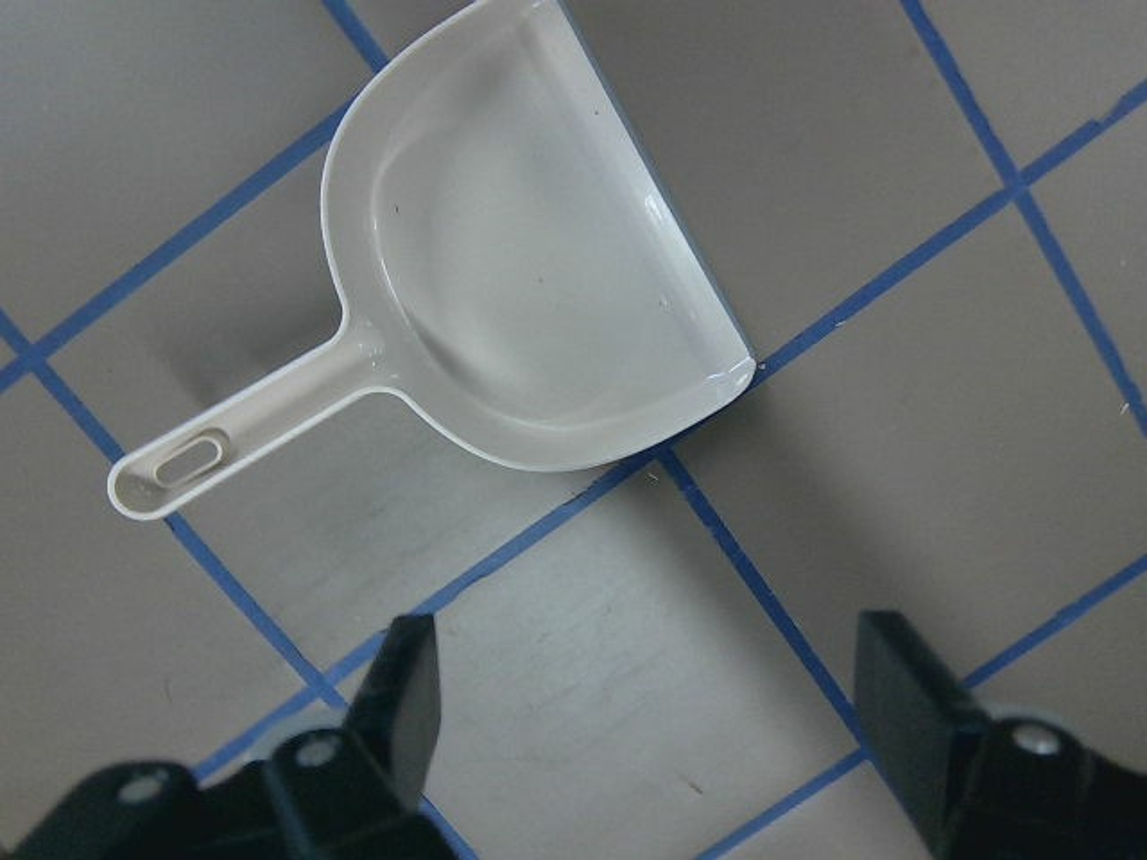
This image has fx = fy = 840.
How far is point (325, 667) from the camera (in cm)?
48.3
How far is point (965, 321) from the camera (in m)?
0.471
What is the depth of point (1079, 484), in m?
0.494
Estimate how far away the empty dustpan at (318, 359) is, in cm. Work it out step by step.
Actual size ≈ 29.6 cm
Endpoints: (110, 474), (653, 175)
Size in pixels = sqrt((653 - 110)^2 + (474 - 175)^2) = 620 px
Distance from the camera = focal length * actual size / size in pixels = 840 * 29.6 / 620 = 40.1 cm
